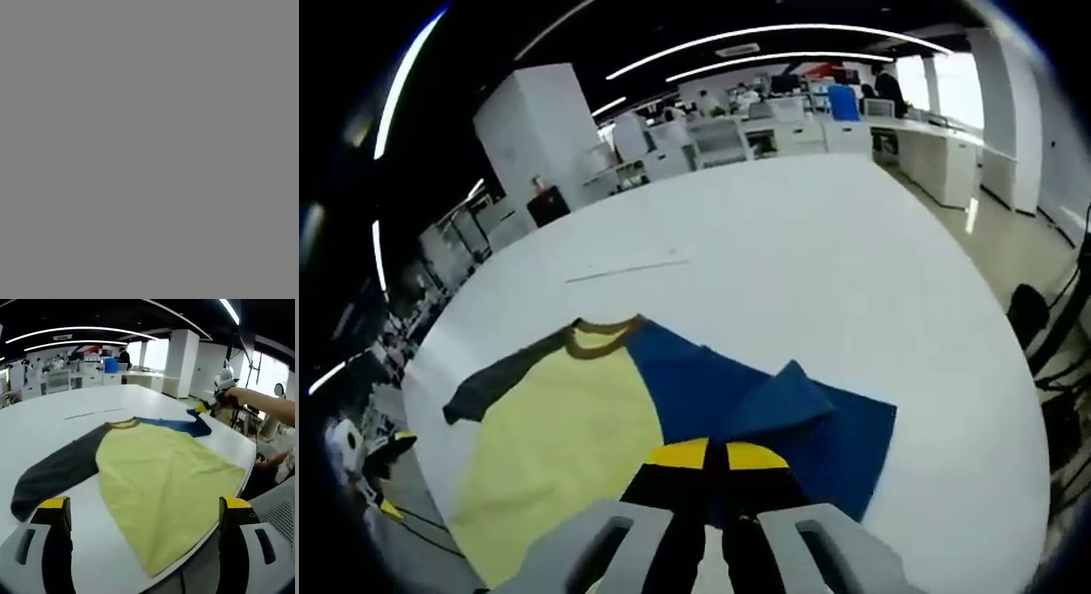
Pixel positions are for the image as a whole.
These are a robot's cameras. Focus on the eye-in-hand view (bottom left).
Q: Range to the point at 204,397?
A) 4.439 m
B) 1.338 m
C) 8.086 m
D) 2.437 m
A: A
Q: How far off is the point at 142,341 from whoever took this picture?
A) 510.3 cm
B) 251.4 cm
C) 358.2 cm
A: A
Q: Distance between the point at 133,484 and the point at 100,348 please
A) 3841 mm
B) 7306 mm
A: B
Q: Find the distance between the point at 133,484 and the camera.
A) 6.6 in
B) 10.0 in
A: B
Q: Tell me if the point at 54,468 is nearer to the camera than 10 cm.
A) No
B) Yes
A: A
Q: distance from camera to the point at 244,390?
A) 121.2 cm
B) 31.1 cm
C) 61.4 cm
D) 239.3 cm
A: B
